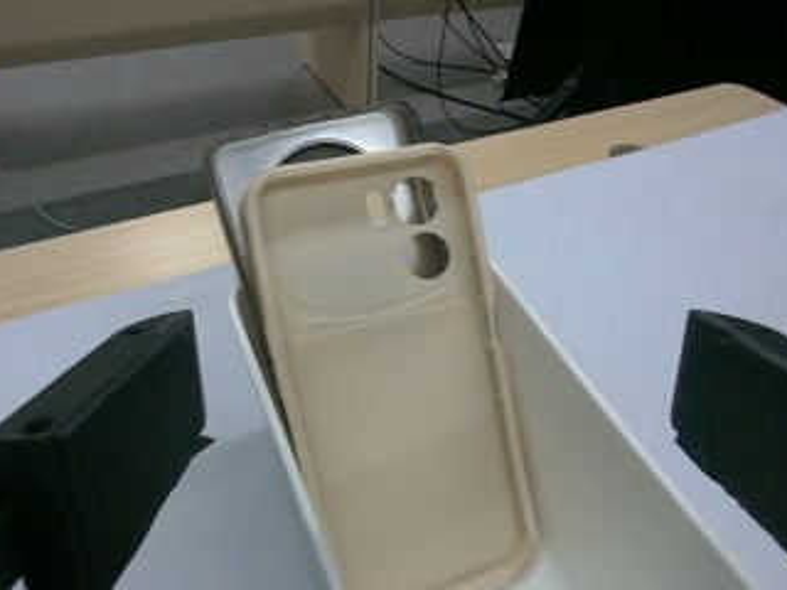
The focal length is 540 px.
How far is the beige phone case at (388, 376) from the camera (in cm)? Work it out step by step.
Actual size ~ 8.3 cm
Edge pixels: (282, 395), (502, 356)
Apparent size = sqrt((502 - 282)**2 + (395 - 356)**2) = 223 px
Distance = focal length * actual size / apparent size = 540 * 8.3 / 223 = 20.1 cm
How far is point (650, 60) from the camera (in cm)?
130.5
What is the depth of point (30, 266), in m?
0.355
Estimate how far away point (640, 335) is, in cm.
31.0
